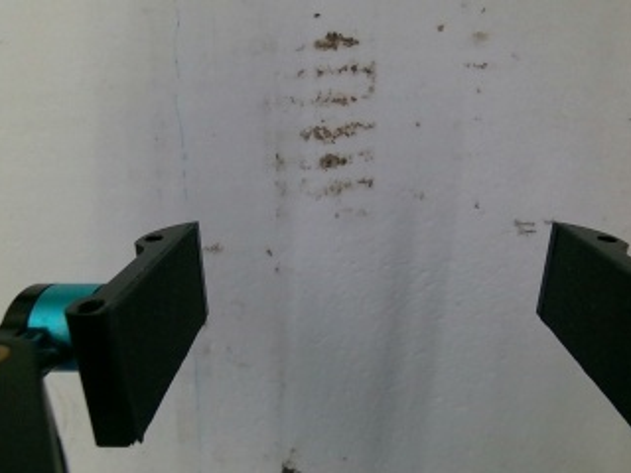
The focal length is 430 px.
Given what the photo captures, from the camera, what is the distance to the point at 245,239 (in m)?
0.18

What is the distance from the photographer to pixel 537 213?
0.16 meters

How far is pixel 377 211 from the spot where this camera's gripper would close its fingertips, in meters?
0.06

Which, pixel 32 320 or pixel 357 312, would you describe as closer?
pixel 32 320

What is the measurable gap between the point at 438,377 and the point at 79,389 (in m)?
0.16

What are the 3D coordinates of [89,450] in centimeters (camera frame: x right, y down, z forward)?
(-10.2, 9.7, 19.7)

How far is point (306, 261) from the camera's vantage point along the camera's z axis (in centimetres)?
17.5

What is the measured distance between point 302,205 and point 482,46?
0.09m

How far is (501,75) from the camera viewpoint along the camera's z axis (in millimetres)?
158

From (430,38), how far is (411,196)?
2.36 inches

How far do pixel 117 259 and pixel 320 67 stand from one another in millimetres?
114

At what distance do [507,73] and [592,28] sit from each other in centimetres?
3.4

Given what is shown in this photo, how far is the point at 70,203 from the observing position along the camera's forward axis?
182 mm

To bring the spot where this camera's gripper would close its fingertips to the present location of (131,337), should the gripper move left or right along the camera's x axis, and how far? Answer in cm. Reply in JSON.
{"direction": "left", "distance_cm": 4.6}

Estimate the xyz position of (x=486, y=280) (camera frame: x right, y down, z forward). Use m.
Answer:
(0.069, 0.018, 0.169)

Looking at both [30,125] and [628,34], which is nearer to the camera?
[628,34]

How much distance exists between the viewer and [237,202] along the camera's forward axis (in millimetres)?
175

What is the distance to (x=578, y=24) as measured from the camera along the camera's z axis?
153mm

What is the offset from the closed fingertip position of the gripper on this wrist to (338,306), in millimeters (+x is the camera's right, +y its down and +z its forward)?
(-5, 21, 63)

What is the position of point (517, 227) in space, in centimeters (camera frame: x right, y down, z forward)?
(8.0, -0.3, 16.5)

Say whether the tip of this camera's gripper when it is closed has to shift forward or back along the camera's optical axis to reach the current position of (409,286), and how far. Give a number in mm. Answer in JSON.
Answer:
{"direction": "forward", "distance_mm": 59}

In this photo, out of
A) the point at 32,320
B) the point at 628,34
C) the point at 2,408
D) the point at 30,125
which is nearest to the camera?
the point at 2,408

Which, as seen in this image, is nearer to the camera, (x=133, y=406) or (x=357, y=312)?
(x=133, y=406)

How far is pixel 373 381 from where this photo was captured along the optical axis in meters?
0.18

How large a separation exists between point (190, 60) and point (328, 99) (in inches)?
2.22

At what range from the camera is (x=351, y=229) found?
6.75 inches

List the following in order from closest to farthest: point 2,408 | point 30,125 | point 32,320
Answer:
1. point 2,408
2. point 32,320
3. point 30,125
